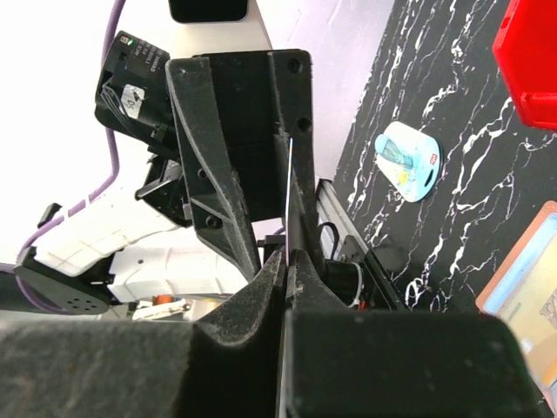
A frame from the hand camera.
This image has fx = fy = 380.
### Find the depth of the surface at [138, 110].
Roughly 10.7 in.

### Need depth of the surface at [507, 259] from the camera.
Roughly 11.0 in.

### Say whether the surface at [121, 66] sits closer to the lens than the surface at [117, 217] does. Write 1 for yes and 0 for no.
1

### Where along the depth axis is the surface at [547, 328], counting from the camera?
Roughly 9.1 in.

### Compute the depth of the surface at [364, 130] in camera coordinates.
Roughly 25.2 in.

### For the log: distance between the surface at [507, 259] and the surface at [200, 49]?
Roughly 10.4 in.

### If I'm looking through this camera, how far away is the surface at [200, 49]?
Roughly 8.0 in.

